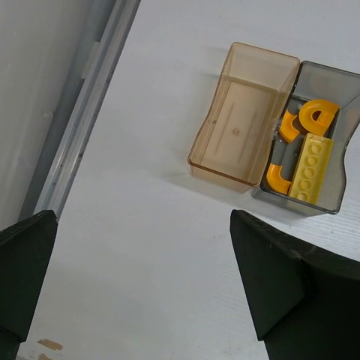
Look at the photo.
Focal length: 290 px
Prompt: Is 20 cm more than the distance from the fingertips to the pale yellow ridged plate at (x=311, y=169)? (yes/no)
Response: no

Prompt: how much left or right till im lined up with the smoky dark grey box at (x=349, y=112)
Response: right 24.1 cm

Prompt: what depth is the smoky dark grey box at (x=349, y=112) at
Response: 34.6 cm

